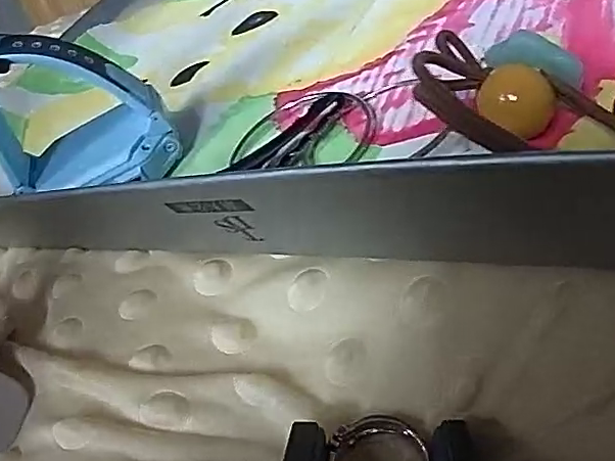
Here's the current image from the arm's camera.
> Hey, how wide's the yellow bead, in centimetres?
1.8 centimeters
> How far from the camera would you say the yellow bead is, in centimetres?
13.7 centimeters
